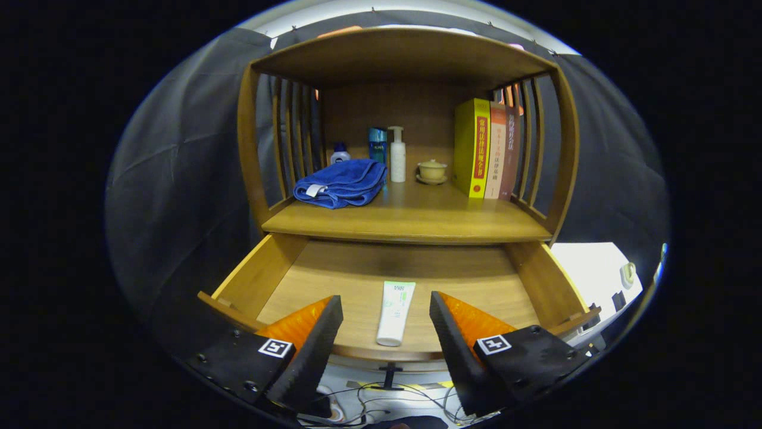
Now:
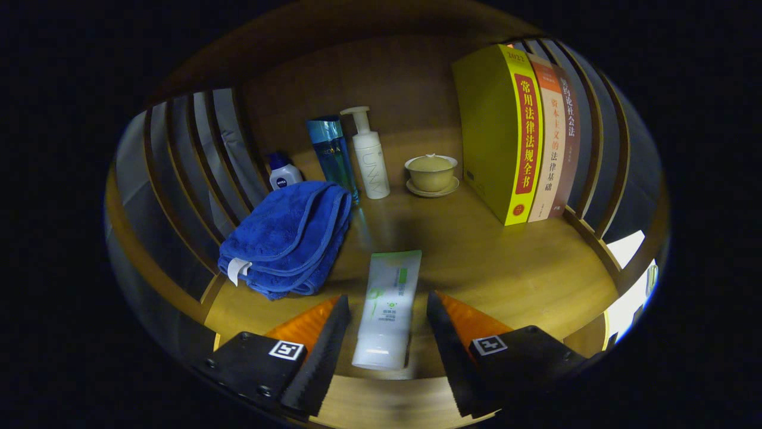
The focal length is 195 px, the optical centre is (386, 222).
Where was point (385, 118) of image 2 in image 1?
[412, 135]
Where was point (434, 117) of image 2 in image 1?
[438, 141]
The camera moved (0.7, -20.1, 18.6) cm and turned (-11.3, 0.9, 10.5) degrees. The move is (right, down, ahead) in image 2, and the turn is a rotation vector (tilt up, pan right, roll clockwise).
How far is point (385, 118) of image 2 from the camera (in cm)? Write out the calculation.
In image 1: (412, 135)
Lens distortion: too large to triangulate
Depth ≈ 29.2 cm
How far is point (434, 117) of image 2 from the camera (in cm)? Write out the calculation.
In image 1: (438, 141)
Lens distortion: too large to triangulate
Depth ≈ 28.7 cm
